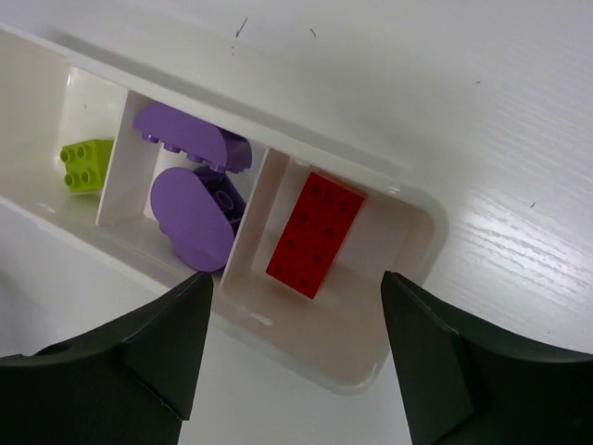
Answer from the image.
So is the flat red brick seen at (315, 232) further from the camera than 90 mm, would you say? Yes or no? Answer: Yes.
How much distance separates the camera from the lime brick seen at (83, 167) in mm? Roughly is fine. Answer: About 239 mm.
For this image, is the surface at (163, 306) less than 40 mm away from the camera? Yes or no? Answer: No.
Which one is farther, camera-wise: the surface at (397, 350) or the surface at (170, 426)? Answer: The surface at (397, 350).
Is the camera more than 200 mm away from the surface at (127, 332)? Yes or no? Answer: No.
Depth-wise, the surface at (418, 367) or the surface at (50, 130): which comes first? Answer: The surface at (418, 367).
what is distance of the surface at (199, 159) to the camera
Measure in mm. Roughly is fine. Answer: About 198 mm.
